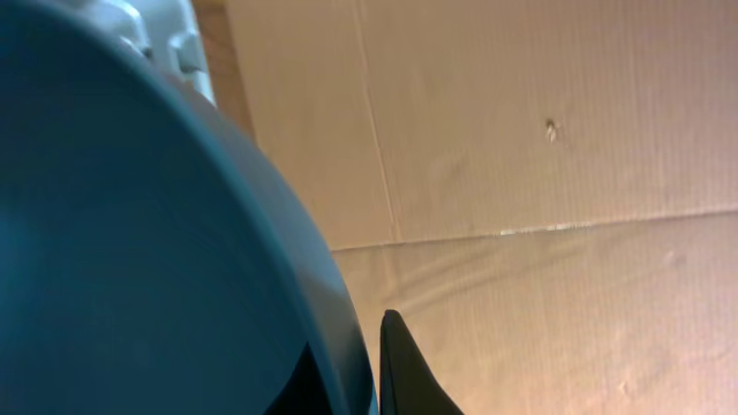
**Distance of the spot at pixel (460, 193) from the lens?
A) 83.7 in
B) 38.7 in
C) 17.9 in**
C)

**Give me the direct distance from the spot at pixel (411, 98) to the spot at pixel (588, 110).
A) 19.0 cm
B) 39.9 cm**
A)

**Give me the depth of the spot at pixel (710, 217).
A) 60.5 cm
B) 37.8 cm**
B)

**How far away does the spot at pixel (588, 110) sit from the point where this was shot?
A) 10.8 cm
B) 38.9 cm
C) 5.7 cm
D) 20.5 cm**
B)

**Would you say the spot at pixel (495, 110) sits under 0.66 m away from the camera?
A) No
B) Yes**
B)

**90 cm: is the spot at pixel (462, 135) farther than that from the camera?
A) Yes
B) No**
B)

